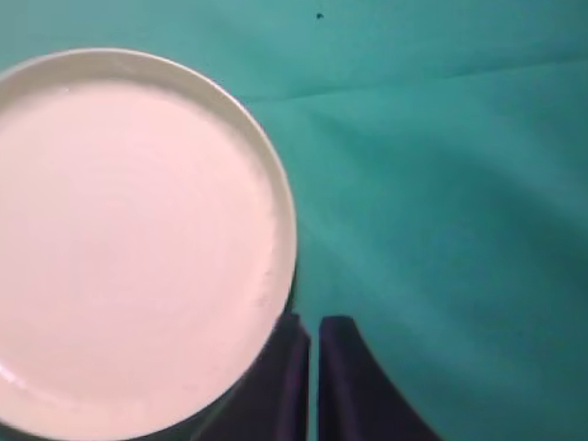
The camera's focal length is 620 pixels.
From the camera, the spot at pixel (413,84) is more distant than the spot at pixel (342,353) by 232mm.
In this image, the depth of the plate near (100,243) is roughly 321mm.
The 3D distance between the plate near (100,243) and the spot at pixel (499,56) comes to 232mm.
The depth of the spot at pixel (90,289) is 318mm.
